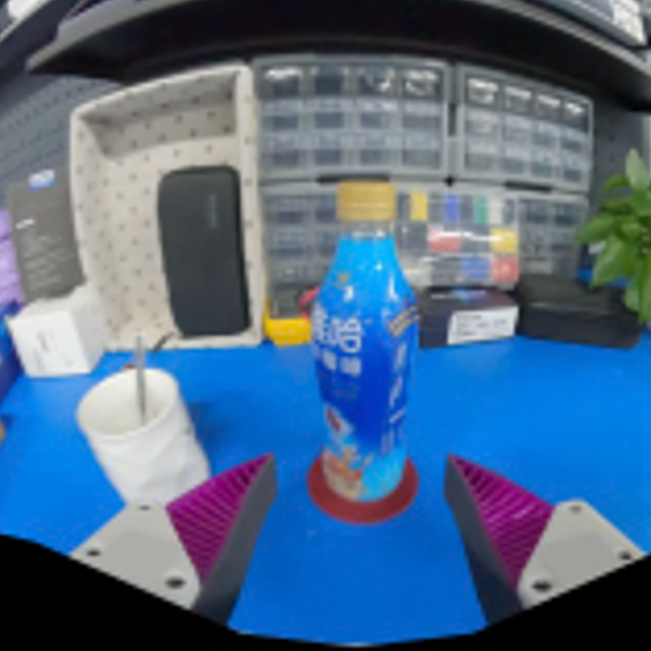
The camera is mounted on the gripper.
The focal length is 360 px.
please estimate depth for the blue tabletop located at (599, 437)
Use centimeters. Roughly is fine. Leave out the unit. 27
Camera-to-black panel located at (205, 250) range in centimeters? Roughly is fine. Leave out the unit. 41
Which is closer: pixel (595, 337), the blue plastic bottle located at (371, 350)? blue plastic bottle located at (371, 350)
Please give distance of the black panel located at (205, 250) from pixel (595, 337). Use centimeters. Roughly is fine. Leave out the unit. 53
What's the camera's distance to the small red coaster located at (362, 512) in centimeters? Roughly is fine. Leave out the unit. 24
